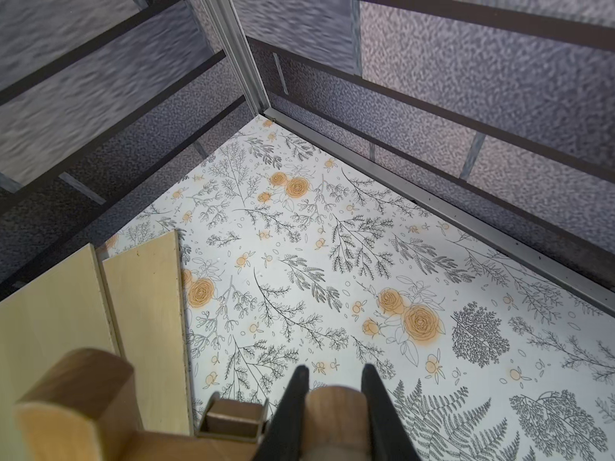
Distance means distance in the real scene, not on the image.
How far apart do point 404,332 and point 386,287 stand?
0.05 meters

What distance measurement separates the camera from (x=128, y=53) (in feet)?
1.36

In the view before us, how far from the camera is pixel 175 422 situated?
0.29m

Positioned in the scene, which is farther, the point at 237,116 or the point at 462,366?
the point at 237,116

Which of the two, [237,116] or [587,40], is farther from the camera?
[237,116]

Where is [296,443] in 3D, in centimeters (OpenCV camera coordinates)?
(-0.2, 5.0, 6.5)

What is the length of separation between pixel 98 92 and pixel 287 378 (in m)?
0.46

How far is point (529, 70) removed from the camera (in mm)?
205

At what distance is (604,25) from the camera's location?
0.16 meters

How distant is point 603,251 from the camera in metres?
0.25

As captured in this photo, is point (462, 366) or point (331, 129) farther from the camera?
point (331, 129)

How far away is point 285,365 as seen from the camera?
0.30m

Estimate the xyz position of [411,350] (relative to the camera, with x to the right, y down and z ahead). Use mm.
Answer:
(116, 124, 275)

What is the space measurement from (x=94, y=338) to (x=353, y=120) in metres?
0.46

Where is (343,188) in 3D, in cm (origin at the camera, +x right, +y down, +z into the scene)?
(5.9, -6.2, 40.4)

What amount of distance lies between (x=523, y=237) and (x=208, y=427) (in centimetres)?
39.2

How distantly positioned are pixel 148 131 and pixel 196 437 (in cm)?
50.3

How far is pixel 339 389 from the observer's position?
0.08m

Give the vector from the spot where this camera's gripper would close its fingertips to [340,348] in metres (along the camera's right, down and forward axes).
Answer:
(0.029, 0.076, 0.200)

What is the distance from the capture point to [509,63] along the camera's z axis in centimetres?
21.3

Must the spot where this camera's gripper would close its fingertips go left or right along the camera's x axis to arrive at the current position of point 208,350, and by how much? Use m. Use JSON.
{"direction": "left", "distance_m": 0.131}

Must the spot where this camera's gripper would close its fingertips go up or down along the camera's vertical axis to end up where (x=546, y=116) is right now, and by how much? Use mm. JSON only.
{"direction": "up", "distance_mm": 149}

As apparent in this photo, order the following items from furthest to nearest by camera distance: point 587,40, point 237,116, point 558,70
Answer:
point 237,116
point 558,70
point 587,40

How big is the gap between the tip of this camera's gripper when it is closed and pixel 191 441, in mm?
59

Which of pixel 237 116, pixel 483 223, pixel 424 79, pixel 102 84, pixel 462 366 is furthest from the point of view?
pixel 237 116

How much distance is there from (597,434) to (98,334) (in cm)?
55.9

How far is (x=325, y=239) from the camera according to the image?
1.206 feet
